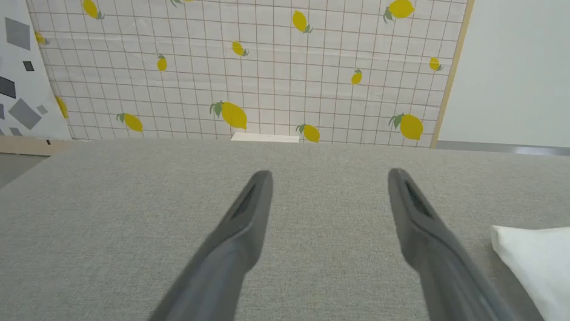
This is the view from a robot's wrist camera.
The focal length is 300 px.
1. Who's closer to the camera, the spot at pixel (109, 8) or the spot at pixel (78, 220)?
spot at pixel (78, 220)
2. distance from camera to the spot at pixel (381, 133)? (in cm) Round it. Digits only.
99
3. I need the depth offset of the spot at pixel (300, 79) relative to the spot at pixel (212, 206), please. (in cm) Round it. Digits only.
59
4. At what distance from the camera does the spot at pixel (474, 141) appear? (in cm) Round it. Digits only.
115
